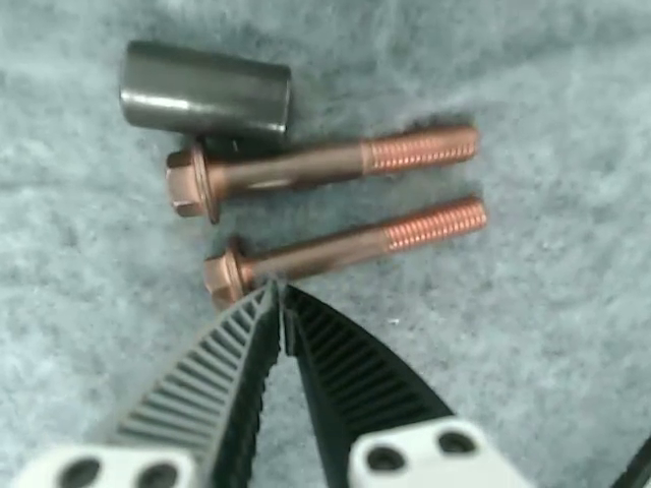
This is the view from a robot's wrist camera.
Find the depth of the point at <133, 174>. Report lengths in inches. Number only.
5
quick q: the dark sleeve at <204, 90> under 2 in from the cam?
no
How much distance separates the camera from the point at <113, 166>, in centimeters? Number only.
13
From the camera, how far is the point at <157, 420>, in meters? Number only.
0.08
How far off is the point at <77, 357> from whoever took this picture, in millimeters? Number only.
150
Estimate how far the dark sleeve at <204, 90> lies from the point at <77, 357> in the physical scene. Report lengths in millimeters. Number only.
97
